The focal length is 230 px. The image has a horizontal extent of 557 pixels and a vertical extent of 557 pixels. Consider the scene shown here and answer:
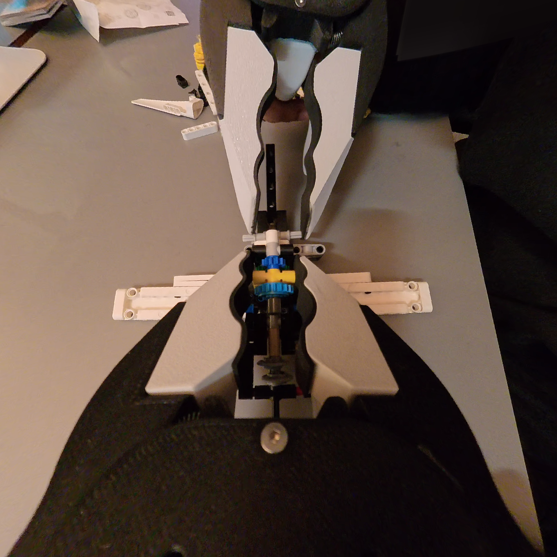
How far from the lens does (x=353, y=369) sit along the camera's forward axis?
0.07m

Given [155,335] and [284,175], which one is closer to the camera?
[155,335]

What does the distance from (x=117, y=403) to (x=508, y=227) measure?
28.6 centimetres

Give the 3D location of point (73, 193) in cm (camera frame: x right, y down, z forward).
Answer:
(-19.8, -8.2, 22.6)

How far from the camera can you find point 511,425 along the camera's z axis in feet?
0.50

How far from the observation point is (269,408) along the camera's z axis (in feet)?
0.51

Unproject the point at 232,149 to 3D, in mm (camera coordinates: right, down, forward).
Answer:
(-26, -73, 132)

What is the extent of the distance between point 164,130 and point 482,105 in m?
0.31

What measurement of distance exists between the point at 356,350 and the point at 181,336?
0.190 feet

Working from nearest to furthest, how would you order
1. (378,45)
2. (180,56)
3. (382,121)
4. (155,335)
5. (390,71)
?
(155,335) < (378,45) < (390,71) < (382,121) < (180,56)

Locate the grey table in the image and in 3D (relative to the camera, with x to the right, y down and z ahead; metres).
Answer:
(90,211), at (-0.175, -0.063, 0.218)

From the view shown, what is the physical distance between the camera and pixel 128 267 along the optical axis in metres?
0.20

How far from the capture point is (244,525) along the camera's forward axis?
0.129 ft

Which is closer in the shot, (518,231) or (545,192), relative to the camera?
(545,192)

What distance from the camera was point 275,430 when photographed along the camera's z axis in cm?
5.2

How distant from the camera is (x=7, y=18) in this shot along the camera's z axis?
0.33 metres

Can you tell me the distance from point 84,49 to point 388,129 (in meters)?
0.43

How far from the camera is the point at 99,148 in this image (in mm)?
251
